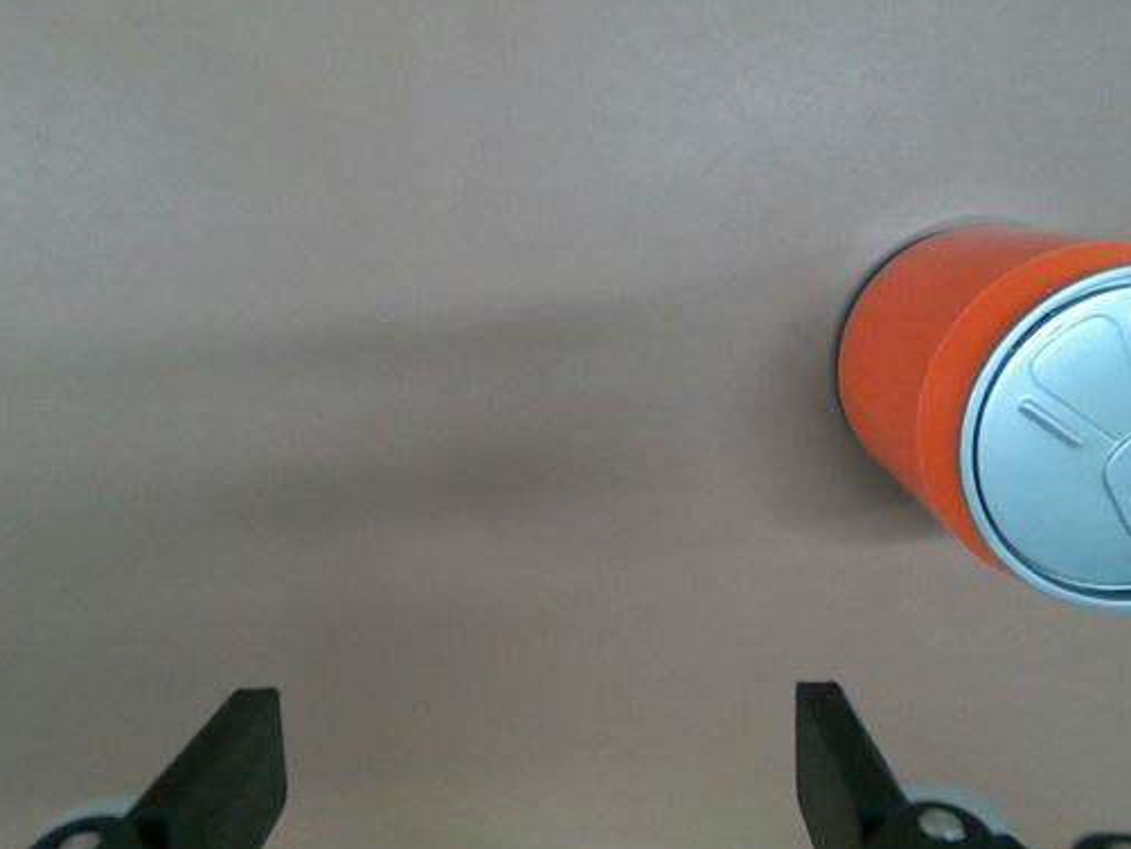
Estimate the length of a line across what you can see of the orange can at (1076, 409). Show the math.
Physical size ≈ 17.0 cm
Opposite edges: (1057, 594), (1095, 238)
Size in pixels = √((1095 - 1057)² + (594 - 238)²) = 358 px
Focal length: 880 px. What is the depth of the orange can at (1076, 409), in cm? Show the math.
Distance = focal length × physical size / size in pixels = 880 × 17.0 / 358 = 41.8 cm
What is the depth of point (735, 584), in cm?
63.5
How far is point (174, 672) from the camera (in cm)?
66.1
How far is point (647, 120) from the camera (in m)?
0.57
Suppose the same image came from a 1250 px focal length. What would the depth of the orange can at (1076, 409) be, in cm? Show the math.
Distance = focal length × physical size / size in pixels = 1250 × 17.0 / 358 = 59.4 cm
